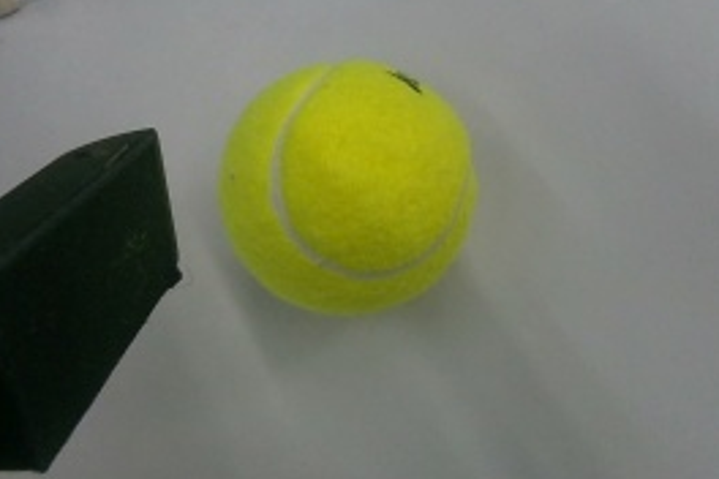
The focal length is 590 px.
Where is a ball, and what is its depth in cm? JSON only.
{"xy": [344, 175], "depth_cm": 12.7}
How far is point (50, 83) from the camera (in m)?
0.209
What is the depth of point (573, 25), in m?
0.227
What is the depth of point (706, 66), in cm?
22.0
